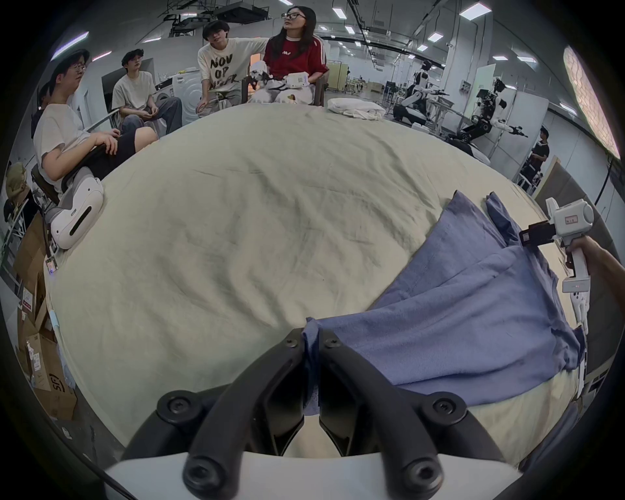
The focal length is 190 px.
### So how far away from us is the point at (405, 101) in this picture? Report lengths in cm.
260.8

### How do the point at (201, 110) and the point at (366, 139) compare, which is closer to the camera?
point at (366, 139)

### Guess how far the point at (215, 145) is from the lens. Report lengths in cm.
36.1

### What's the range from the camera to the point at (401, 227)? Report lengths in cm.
22.0

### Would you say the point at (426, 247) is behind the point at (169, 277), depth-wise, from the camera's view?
yes

